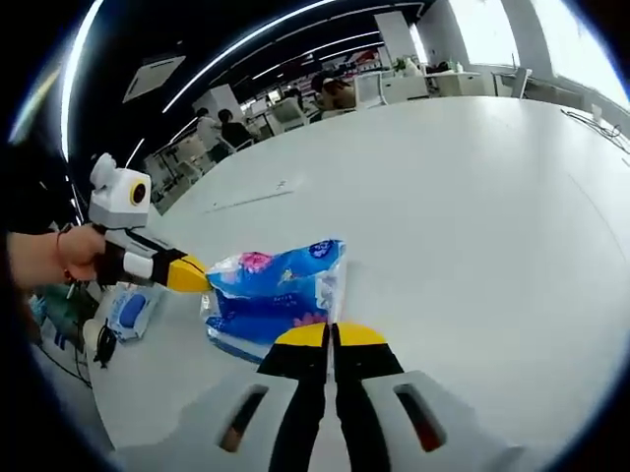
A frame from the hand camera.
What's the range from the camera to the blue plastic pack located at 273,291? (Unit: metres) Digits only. 0.15
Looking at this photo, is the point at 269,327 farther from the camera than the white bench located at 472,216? No.
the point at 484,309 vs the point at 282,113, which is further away point at 282,113
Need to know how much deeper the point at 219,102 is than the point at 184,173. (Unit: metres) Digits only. 1.46
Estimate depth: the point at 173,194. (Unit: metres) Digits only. 4.10
